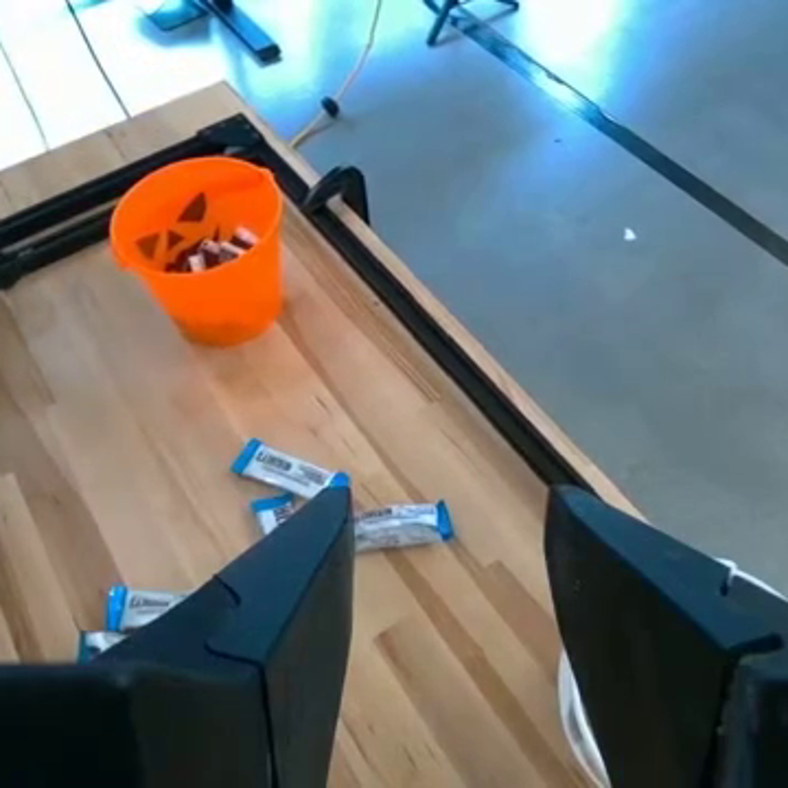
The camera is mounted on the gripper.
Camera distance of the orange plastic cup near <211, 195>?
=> 67.4 cm.
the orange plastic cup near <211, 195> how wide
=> 14.1 cm.
